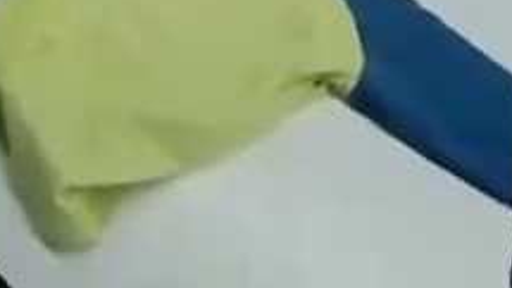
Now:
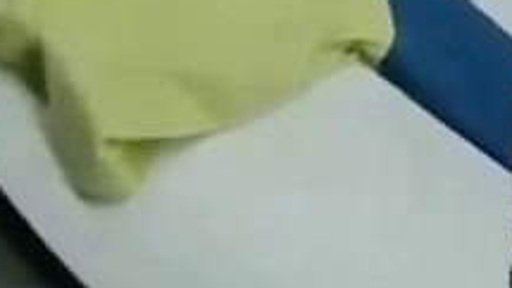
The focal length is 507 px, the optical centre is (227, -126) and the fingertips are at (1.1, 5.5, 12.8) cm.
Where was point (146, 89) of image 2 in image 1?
[108, 133]
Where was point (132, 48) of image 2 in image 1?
[93, 92]
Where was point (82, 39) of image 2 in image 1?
[42, 84]
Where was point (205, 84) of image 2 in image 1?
[169, 126]
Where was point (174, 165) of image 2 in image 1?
[138, 210]
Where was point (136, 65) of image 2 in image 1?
[98, 109]
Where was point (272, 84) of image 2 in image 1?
[238, 122]
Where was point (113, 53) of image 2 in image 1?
[73, 98]
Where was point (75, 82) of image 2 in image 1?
[34, 130]
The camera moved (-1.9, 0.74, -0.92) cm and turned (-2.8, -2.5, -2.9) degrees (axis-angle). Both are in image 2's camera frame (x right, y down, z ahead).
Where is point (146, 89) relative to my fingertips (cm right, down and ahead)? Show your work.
Same point in image 1: (108, 133)
Lens distortion: too large to triangulate
Estimated depth ≈ 30.0 cm
Right of the camera ≈ -5.2 cm
Down from the camera ≈ 13.7 cm
From the fingertips = (right, down, depth) - fingertips = (-5.2, 13.7, 30.0) - (1.1, 5.5, 12.8) = (-6.3, 8.2, 17.2) cm
Would the fingertips close on that exact spot? no
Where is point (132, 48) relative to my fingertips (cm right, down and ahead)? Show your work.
Same point in image 1: (93, 92)
Lens distortion: too large to triangulate
Estimated depth ≈ 33.7 cm
Right of the camera ≈ -6.7 cm
Down from the camera ≈ 12.3 cm
From the fingertips = (right, down, depth) - fingertips = (-6.7, 12.3, 33.7) - (1.1, 5.5, 12.8) = (-7.8, 6.8, 20.9) cm
Would the fingertips close on that exact spot? no
